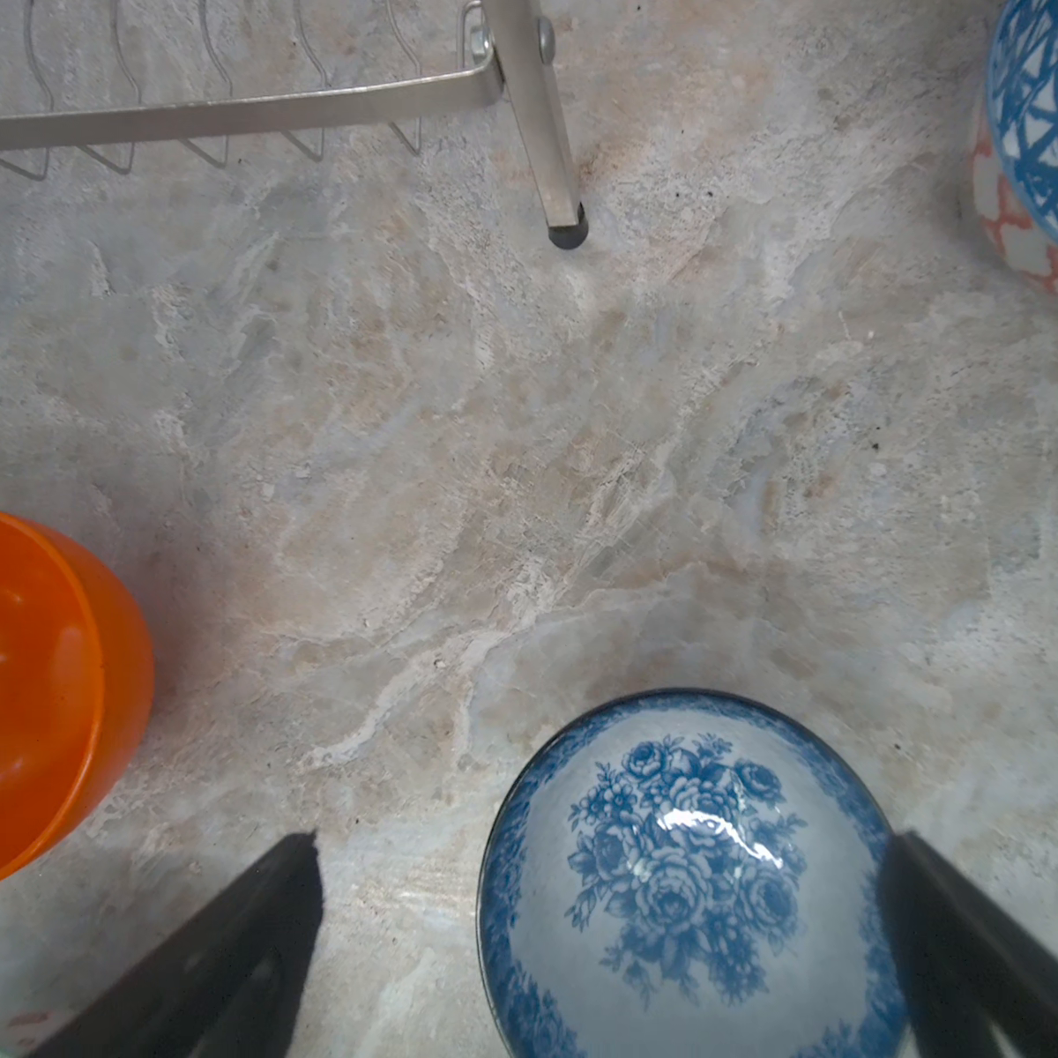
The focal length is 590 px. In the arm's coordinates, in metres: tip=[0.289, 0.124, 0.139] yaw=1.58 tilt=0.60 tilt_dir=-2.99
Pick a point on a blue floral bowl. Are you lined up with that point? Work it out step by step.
Blue floral bowl: at (688, 880)
Spot straight below the gripper: (624, 736)
Gap right in the image ≈ 0.021 m
Gap up in the image ≈ -0.048 m
Image right, in the arm's axes = (cos(yaw), sin(yaw)) = (cos(1.58), sin(1.58)) = (-0.009, 1.000)
Image up, in the arm's axes = (-sin(yaw), cos(yaw)) = (-1.000, -0.009)
Move = gap right * image right + gap up * image up = 0.021 * (-0.009, 1.000) + (-0.048) * (-1.000, -0.009) = (0.048, 0.021) m
Target = tip + move = (0.289, 0.124) + (0.048, 0.021) = (0.337, 0.145) m
Distance to move = sqrt(0.048^2 + 0.021^2) = 0.052 m
Lined up (within 0.02 m)? 0.052 >= 0.02, so no
